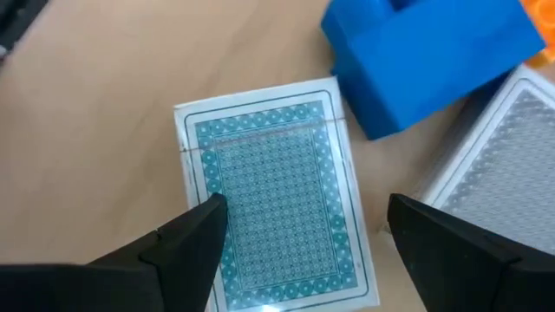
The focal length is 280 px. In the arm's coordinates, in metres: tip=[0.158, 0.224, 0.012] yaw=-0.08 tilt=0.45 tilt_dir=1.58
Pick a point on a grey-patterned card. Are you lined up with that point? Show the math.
Grey-patterned card: at (498, 165)
Going straight down, the gripper lands at: (306, 206)
Gap right in the picture ~ 0.083 m
Gap up in the picture ~ 0.017 m
Picture right, in the arm's axes = (cos(yaw), sin(yaw)) = (cos(-0.08), sin(-0.08)) = (0.997, -0.080)
Picture up, in the arm's axes = (-sin(yaw), cos(yaw)) = (0.080, 0.997)
Move = gap right * picture right + gap up * picture up = 0.083 * (0.997, -0.080) + 0.017 * (0.080, 0.997) = (0.084, 0.010) m
Goal = tip + move = (0.158, 0.224) + (0.084, 0.010) = (0.242, 0.234) m
Distance to move = sqrt(0.084**2 + 0.010**2) = 0.085 m
Lined up (within 0.02 m)? 0.085 >= 0.02, so no
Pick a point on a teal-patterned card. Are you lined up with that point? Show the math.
Teal-patterned card: at (277, 199)
Going straight down, the gripper lands at: (306, 206)
Gap right in the picture ~ -0.011 m
Gap up in the picture ~ 0.003 m
Picture right, in the arm's axes = (cos(yaw), sin(yaw)) = (cos(-0.08), sin(-0.08)) = (0.997, -0.080)
Picture up, in the arm's axes = (-sin(yaw), cos(yaw)) = (0.080, 0.997)
Move = gap right * picture right + gap up * picture up = -0.011 * (0.997, -0.080) + 0.003 * (0.080, 0.997) = (-0.011, 0.004) m
Goal = tip + move = (0.158, 0.224) + (-0.011, 0.004) = (0.147, 0.228) m
Distance to move = sqrt((-0.011)**2 + 0.004**2) = 0.012 m
Lined up (within 0.02 m)? 0.012 < 0.02, so yes
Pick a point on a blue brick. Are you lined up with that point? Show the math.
Blue brick: at (426, 52)
Going straight down, the gripper lands at: (306, 206)
Gap right in the picture ~ 0.043 m
Gap up in the picture ~ 0.056 m
Picture right, in the arm's axes = (cos(yaw), sin(yaw)) = (cos(-0.08), sin(-0.08)) = (0.997, -0.080)
Picture up, in the arm's axes = (-sin(yaw), cos(yaw)) = (0.080, 0.997)
Move = gap right * picture right + gap up * picture up = 0.043 * (0.997, -0.080) + 0.056 * (0.080, 0.997) = (0.047, 0.052) m
Goal = tip + move = (0.158, 0.224) + (0.047, 0.052) = (0.205, 0.276) m
Distance to move = sqrt(0.047**2 + 0.052**2) = 0.070 m
Lined up (within 0.02 m)? 0.070 >= 0.02, so no
